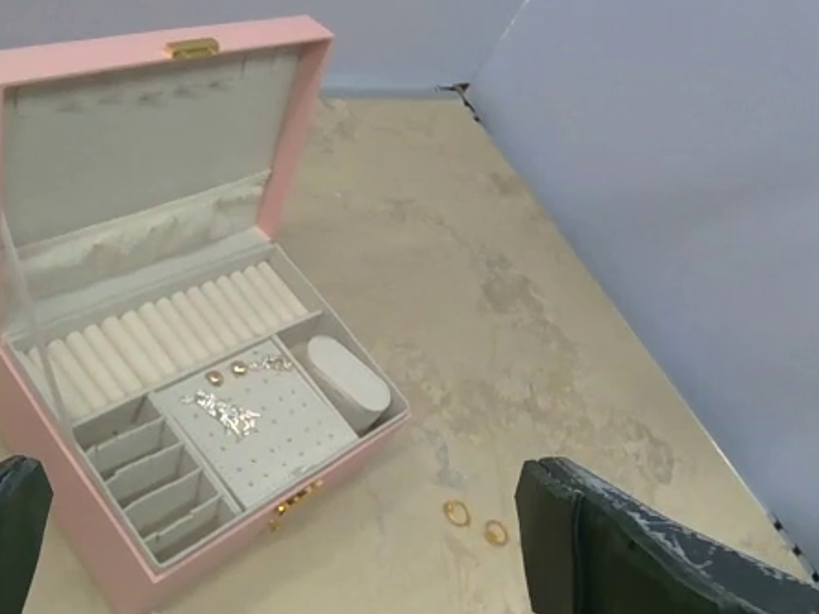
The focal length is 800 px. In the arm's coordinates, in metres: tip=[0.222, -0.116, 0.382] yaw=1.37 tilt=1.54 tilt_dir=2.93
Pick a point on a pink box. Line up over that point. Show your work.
Pink box: pixel (193, 392)
Where the gripper would land: below the picture
Gap right in the picture ≈ 0.037 m
Gap up in the picture ≈ 0.228 m
Picture right, in the arm's axes = (cos(yaw), sin(yaw)) = (cos(1.37), sin(1.37)) = (0.199, 0.980)
Picture up, in the arm's axes = (-sin(yaw), cos(yaw)) = (-0.980, 0.199)
Move = gap right × picture right + gap up × picture up = 0.037 × (0.199, 0.980) + 0.228 × (-0.980, 0.199) = (-0.216, 0.082) m
New position = tip + move = (0.222, -0.116) + (-0.216, 0.082) = (0.006, -0.034) m
Length of the move = √((-0.216)² + 0.082²) = 0.231 m
Lined up to begin with (within 0.02 m)? 0.231 ≥ 0.02, so no
